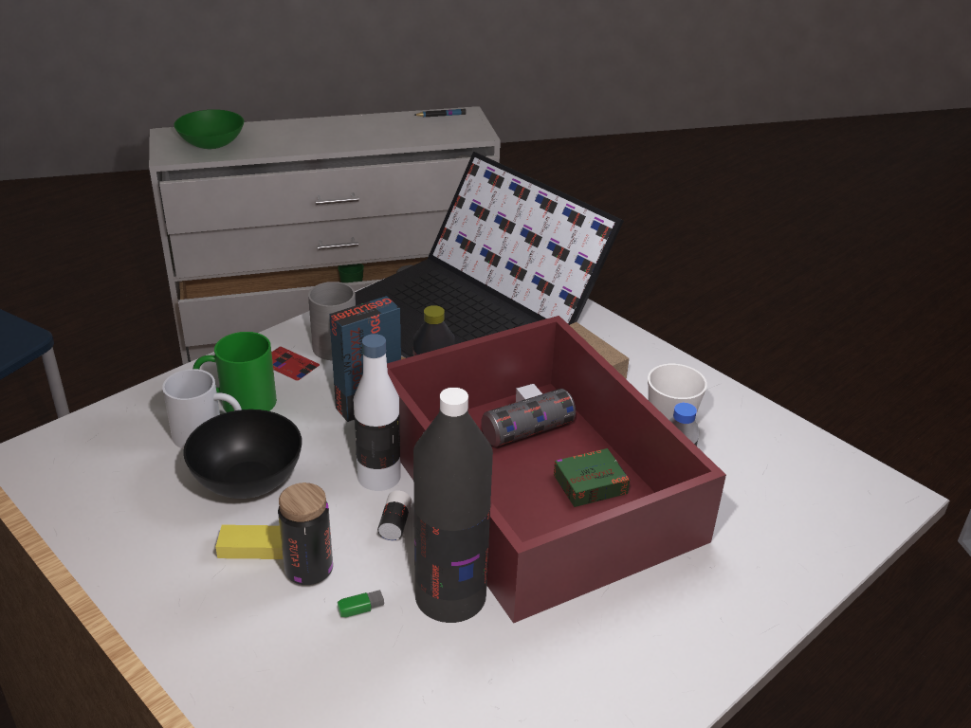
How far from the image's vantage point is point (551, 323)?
1.579 meters

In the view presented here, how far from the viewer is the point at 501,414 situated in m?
1.500

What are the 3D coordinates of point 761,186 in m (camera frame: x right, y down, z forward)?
(1.099, -0.707, 4.180)

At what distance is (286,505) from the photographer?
1.239 metres

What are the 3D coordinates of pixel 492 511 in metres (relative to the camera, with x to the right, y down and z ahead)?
(0.008, 0.175, 1.249)

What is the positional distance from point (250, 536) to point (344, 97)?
3102 mm

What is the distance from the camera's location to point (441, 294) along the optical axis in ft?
6.014

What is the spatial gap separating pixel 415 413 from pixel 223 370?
318mm

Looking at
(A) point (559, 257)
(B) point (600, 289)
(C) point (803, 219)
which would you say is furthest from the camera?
(C) point (803, 219)

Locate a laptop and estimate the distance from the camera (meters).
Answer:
(503,257), 1.833 meters

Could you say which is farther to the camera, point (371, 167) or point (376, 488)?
point (371, 167)

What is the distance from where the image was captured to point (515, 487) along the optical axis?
57.28 inches

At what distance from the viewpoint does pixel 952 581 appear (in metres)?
2.501

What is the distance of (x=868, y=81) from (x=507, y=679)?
421.0 centimetres

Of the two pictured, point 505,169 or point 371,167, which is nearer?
point 505,169

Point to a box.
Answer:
(591, 477)

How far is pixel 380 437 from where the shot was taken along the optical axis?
1.390 meters

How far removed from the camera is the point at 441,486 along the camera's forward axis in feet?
3.724

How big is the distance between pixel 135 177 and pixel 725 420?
3121 millimetres
